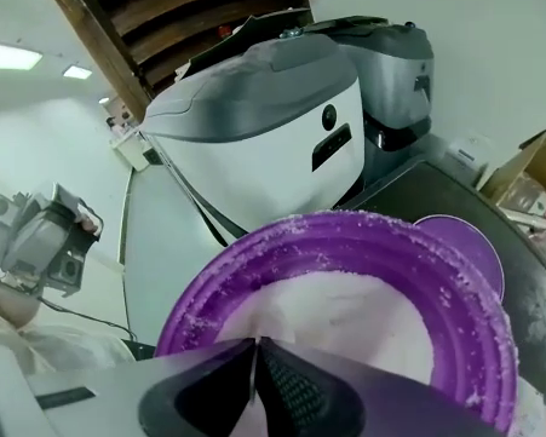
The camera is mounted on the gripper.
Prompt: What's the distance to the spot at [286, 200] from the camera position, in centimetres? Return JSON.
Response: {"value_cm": 41}

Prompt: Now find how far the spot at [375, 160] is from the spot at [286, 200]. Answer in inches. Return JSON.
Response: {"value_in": 22}

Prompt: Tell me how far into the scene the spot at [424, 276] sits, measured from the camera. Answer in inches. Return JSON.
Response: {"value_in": 3}

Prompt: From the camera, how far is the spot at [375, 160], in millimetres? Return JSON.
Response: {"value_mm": 733}

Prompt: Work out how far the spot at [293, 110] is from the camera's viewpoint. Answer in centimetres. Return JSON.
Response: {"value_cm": 31}

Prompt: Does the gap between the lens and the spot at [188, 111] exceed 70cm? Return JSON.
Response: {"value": false}

